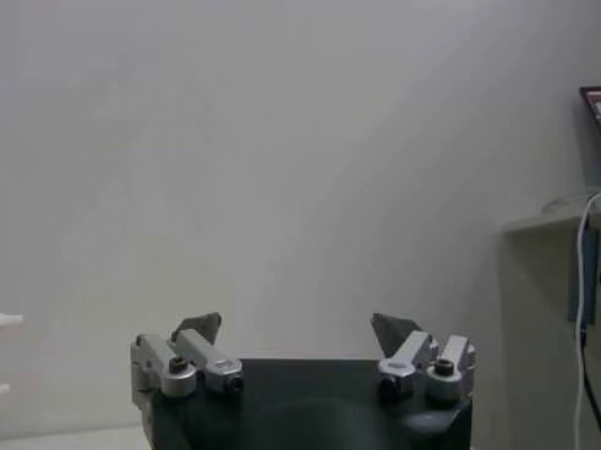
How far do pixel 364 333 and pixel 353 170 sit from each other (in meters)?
0.287

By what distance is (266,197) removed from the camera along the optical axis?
0.696 m

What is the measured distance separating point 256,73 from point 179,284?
1.308 feet

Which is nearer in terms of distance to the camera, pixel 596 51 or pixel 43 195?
pixel 43 195

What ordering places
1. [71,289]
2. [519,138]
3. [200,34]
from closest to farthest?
[71,289]
[200,34]
[519,138]

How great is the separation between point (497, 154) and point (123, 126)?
27.39 inches

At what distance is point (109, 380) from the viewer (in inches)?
24.01

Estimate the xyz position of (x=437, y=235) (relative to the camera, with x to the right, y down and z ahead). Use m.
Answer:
(0.249, 0.019, 0.744)

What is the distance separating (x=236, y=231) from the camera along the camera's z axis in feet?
2.224

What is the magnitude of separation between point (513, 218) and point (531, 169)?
108 mm

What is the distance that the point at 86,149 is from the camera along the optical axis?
2.147 feet

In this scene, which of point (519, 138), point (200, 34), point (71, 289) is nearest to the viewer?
point (71, 289)

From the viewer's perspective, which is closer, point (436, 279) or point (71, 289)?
point (71, 289)

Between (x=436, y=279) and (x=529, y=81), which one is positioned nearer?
(x=436, y=279)

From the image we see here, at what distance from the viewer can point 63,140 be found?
2.135ft

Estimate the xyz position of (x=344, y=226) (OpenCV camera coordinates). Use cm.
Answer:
(7.6, 0.3, 71.4)

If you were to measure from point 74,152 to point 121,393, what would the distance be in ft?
1.317

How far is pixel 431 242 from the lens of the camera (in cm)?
74.0

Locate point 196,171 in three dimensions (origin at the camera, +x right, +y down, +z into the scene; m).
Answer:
(-0.180, -0.091, 0.681)

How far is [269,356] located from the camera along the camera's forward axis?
2.155 feet

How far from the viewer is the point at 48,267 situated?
2.030ft

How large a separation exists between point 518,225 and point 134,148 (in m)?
0.686

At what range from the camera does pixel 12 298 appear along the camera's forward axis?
0.604 metres
